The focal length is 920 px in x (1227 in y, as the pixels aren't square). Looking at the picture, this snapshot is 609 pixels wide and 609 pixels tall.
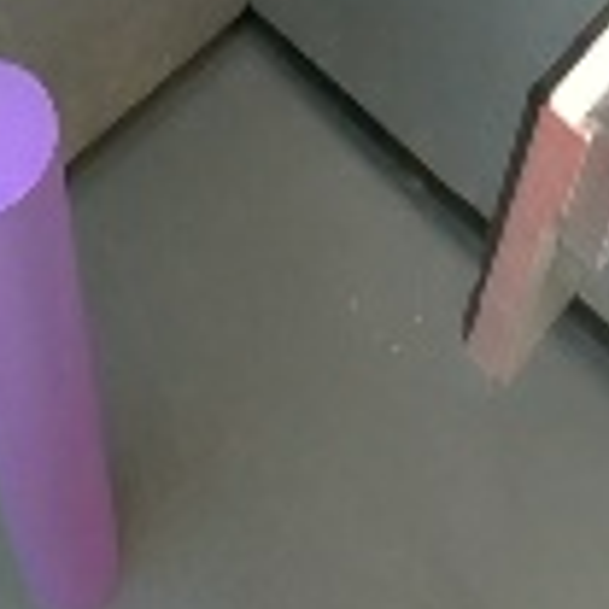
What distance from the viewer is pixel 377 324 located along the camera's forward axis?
0.344 m

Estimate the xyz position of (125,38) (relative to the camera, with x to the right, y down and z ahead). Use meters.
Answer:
(-0.073, -0.082, 0.370)

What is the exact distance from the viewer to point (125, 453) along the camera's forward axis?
1.025ft

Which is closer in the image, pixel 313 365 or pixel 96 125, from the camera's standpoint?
pixel 313 365

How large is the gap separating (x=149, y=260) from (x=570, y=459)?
162mm

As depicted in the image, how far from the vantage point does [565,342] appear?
347 millimetres

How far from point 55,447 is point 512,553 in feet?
0.521

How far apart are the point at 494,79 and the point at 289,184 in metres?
0.085

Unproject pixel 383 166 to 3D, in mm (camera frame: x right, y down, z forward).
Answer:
(32, -43, 380)

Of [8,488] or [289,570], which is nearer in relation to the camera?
[8,488]

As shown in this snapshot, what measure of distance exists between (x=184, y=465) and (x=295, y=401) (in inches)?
1.71

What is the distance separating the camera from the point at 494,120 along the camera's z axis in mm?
358

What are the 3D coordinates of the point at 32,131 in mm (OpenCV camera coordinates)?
(-53, -25, 175)

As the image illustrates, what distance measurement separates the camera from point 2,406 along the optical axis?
204 millimetres

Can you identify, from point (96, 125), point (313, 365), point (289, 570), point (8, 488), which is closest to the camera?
point (8, 488)

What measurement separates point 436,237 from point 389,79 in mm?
53

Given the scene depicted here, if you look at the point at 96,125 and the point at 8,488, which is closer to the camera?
the point at 8,488

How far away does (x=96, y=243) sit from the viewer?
0.352 meters

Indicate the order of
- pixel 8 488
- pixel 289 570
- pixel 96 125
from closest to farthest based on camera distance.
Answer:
pixel 8 488, pixel 289 570, pixel 96 125

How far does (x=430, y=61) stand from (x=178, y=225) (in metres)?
0.112

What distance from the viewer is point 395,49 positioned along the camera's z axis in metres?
0.376

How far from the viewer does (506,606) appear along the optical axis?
0.981 feet

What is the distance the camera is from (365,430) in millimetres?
324
